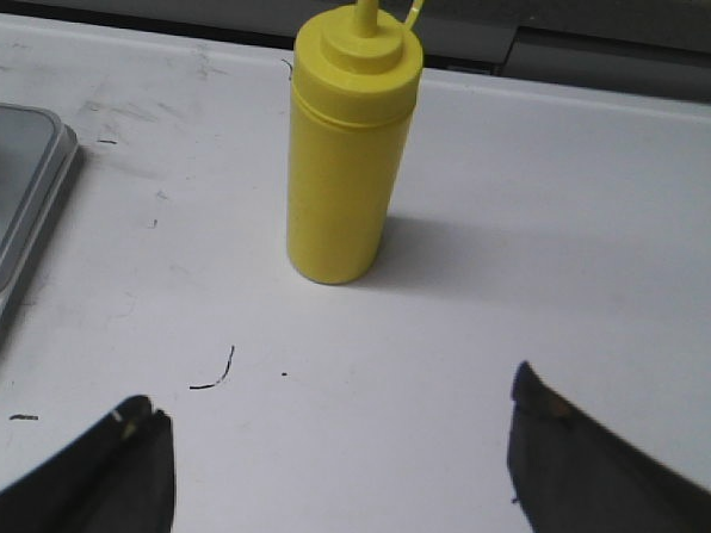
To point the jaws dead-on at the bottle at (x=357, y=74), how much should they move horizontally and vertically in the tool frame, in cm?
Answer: 1 cm right / 6 cm up.
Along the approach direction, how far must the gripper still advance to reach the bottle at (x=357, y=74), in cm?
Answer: 18 cm.
